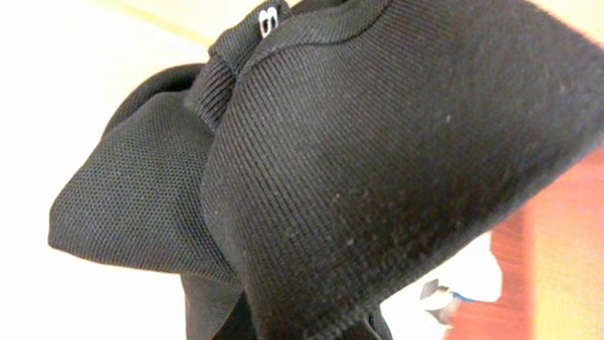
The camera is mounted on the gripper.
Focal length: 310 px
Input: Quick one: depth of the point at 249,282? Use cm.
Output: About 7 cm.
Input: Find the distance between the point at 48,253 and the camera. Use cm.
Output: About 28 cm.
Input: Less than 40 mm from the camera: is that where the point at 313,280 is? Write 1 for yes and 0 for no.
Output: 0
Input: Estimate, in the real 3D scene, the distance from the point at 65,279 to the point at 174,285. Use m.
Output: About 0.10 m.
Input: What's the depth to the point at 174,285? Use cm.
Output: About 32 cm.
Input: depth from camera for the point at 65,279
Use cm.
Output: About 28 cm.
